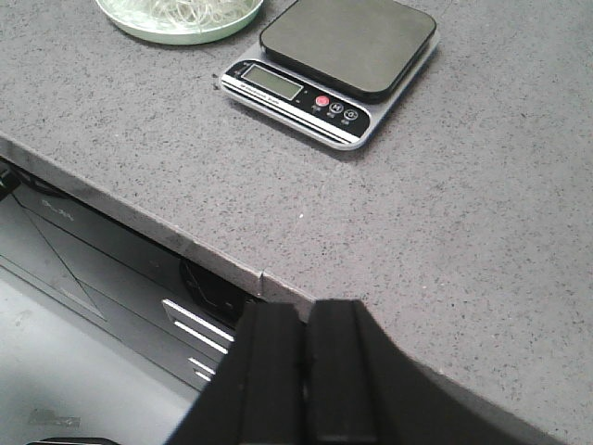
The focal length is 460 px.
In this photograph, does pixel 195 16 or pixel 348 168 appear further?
pixel 195 16

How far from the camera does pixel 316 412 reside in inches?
2.96

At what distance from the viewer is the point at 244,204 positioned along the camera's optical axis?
362 mm

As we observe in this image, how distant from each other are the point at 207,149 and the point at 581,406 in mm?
328

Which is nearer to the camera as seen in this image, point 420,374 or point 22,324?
point 420,374

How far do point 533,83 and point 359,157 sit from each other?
216 mm

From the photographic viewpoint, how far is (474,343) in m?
0.309

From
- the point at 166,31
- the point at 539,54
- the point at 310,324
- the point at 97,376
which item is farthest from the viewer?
the point at 97,376

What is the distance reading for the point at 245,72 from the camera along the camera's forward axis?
0.419 metres

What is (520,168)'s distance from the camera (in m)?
0.402

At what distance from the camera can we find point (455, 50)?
494 mm

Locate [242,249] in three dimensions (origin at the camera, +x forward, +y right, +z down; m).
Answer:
(0.339, -0.038, 0.028)

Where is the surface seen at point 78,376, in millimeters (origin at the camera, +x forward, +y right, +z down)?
(1094, -512, 392)

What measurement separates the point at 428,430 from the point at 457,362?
260 mm

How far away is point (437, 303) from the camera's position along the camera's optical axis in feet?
1.063

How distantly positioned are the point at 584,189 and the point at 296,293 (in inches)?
10.48

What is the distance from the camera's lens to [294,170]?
0.385 m

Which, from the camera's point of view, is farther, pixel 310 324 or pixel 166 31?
pixel 166 31

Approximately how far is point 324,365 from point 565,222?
0.357 metres

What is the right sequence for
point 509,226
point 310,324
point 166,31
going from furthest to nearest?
1. point 166,31
2. point 509,226
3. point 310,324

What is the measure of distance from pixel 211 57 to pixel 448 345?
1.128 feet

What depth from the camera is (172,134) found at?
0.400m

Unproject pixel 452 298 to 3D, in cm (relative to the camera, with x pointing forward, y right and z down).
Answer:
(32.7, 11.3, 6.2)
